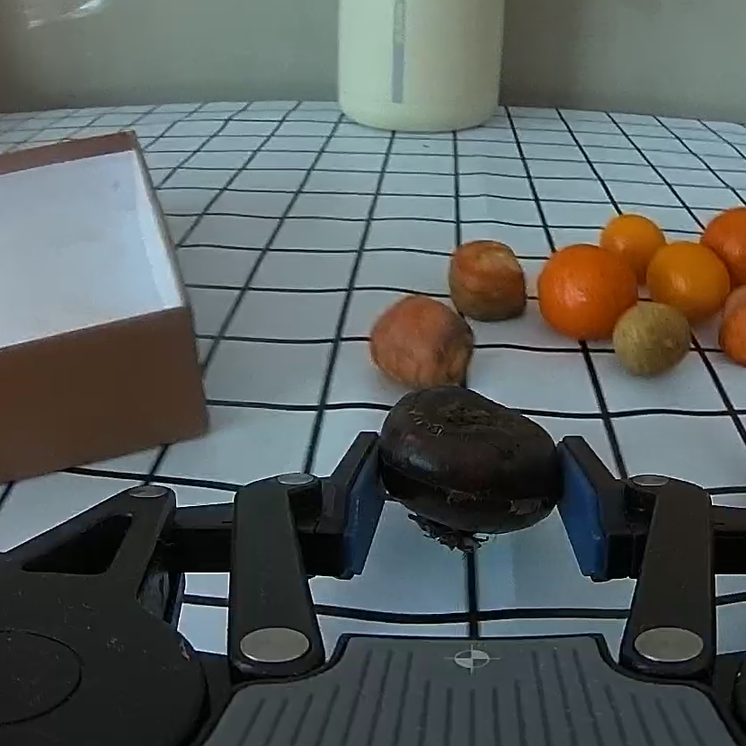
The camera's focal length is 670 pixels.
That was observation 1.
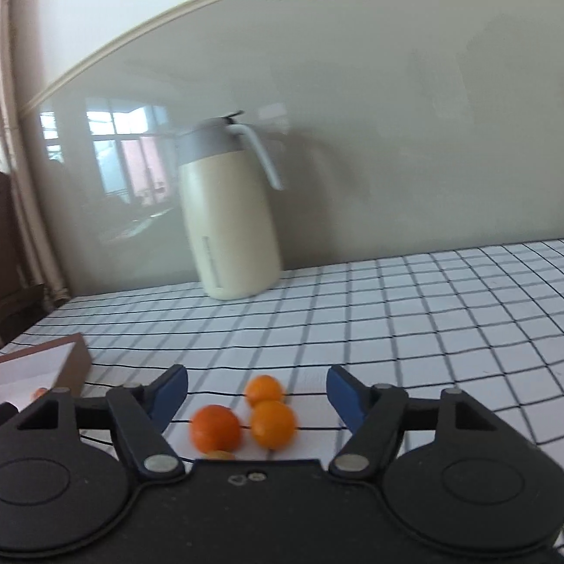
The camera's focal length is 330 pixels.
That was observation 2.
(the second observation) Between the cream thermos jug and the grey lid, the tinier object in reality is the grey lid.
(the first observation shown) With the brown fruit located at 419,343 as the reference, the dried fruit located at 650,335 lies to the right in the picture.
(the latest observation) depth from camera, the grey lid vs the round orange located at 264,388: farther
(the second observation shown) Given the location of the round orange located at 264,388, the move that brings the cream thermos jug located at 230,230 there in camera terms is 4.4 centimetres right, 16.4 centimetres down and 20.8 centimetres back.
